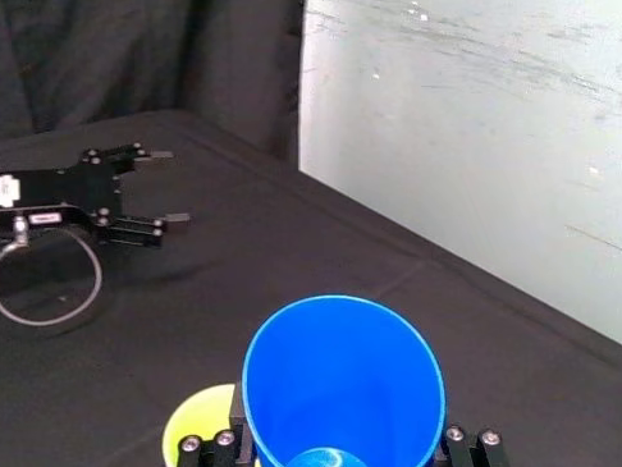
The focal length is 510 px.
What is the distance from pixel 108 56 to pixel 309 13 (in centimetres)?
39.9

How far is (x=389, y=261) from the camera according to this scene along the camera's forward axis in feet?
1.77

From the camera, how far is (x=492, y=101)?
750mm

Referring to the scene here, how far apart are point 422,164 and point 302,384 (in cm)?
74.5

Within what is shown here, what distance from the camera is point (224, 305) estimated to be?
0.47 m

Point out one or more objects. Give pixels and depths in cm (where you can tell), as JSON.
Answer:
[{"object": "blue cup", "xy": [343, 390], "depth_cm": 18.7}, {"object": "yellow-green cup", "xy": [202, 435]}]

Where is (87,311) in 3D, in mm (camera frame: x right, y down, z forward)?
(-200, 70, 446)

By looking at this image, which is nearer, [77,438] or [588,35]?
[77,438]

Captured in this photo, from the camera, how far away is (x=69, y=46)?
29.48 inches

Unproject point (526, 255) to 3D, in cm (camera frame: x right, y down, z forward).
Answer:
(33.3, 3.4, 78.2)

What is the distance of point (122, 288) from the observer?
47.5 centimetres

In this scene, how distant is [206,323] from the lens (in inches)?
17.44

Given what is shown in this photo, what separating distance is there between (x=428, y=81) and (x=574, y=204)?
11.68 inches

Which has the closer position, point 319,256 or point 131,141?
point 319,256

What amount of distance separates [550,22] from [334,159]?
1.622ft

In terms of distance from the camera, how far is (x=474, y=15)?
730 mm

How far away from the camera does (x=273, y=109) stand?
0.93 meters

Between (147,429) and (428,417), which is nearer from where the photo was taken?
(428,417)
